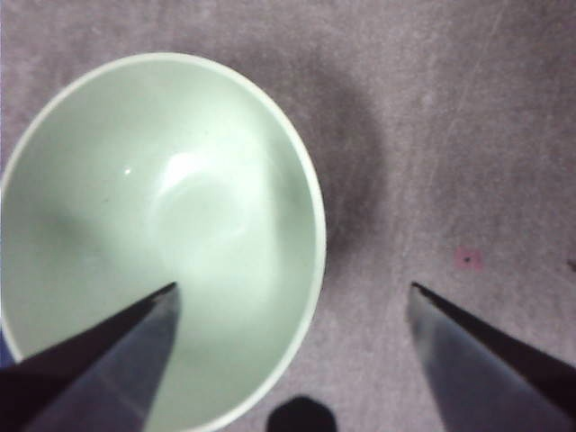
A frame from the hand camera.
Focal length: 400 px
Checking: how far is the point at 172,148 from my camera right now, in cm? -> approximately 19.5 cm
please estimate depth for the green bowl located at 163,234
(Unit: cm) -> approximately 20.8 cm
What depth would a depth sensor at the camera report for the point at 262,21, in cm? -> approximately 20.2 cm
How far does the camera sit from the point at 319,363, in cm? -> approximately 18.3 cm
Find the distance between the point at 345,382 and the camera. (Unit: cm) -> approximately 17.9 cm
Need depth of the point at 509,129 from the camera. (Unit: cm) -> approximately 16.8 cm
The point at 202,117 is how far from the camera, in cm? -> approximately 17.7 cm
